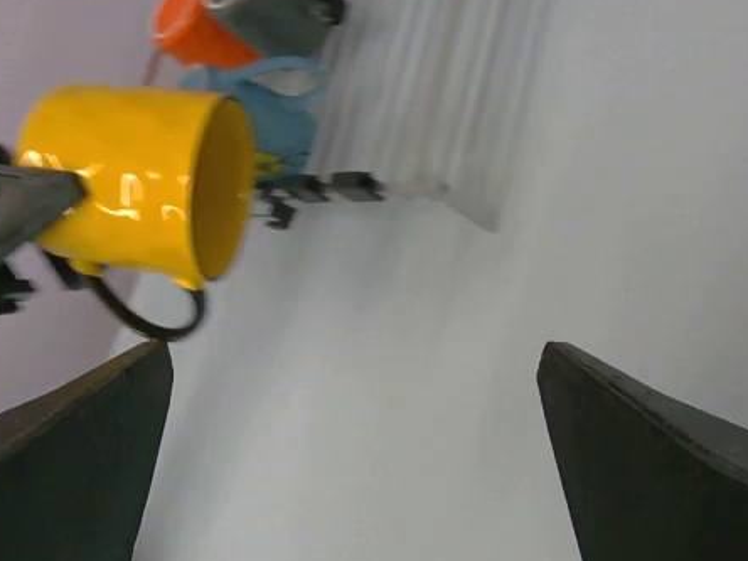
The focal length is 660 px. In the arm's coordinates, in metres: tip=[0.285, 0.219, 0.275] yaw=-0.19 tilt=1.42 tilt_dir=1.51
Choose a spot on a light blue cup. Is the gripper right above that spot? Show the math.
Light blue cup: pixel (282, 123)
Where the gripper would land: (703, 492)
Offset right in the picture ≈ -0.228 m
Offset up in the picture ≈ 0.305 m
Picture right, in the arm's axes = (cos(yaw), sin(yaw)) = (cos(-0.19), sin(-0.19)) = (0.982, -0.189)
Picture up, in the arm's axes = (-sin(yaw), cos(yaw)) = (0.189, 0.982)
Move = offset right · picture right + offset up · picture up = -0.228 · (0.982, -0.189) + 0.305 · (0.189, 0.982) = (-0.166, 0.343) m
New position = tip + move = (0.285, 0.219) + (-0.166, 0.343) = (0.119, 0.562) m
Length of the move = √((-0.166)² + 0.343²) = 0.381 m
Lined up (within 0.02 m)? 0.381 ≥ 0.02, so no
